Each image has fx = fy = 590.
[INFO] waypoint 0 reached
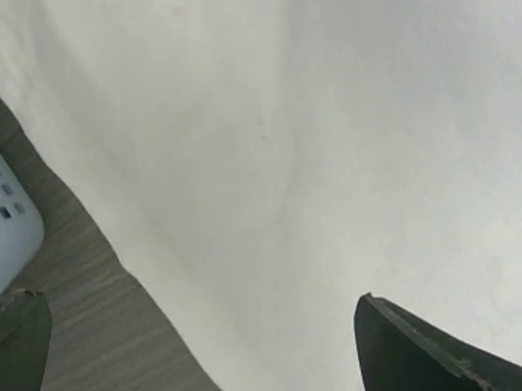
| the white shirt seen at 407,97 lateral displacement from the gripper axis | Right 3 inches |
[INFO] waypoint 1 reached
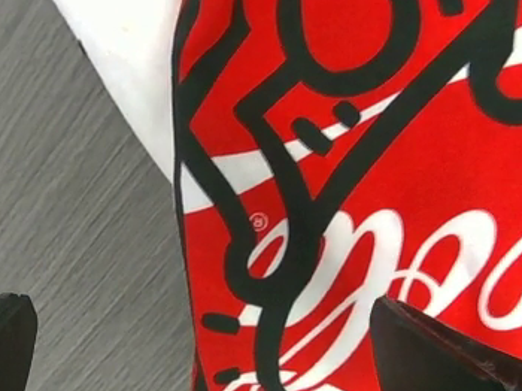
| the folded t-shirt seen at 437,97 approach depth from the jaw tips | 2 inches |
